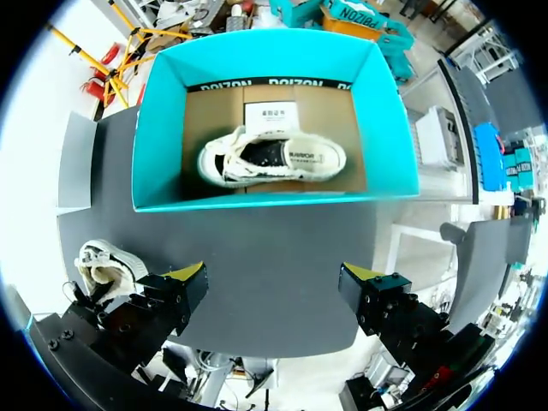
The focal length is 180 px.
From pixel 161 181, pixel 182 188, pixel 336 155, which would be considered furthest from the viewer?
pixel 182 188

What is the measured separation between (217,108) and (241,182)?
0.621 ft

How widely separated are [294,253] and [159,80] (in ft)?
1.383

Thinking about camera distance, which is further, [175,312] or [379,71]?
[379,71]

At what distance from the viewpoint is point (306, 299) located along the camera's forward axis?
0.351m

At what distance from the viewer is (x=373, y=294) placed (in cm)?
7.1

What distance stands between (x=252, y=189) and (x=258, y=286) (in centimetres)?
19.9

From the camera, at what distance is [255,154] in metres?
0.282

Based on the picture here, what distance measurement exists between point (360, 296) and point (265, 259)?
280 mm

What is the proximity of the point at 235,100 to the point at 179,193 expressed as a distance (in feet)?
0.756

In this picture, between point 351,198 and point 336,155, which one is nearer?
point 351,198

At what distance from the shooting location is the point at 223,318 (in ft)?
1.143

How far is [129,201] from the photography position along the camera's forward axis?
34.4 cm

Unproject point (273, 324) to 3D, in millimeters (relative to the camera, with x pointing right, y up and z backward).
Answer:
(-4, -276, -351)

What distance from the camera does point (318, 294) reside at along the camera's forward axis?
351mm

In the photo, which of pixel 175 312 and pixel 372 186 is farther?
pixel 372 186

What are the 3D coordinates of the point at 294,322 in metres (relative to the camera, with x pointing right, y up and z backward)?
(0.043, -0.273, -0.351)

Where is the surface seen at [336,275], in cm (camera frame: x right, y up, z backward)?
(13.2, -15.3, -35.1)

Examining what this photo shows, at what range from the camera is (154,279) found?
0.237 ft

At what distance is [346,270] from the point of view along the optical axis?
0.106 m

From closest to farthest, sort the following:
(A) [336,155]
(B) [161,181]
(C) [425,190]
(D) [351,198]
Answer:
(D) [351,198], (B) [161,181], (A) [336,155], (C) [425,190]

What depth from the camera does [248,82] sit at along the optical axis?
0.324 metres

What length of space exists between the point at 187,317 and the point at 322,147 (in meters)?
0.304
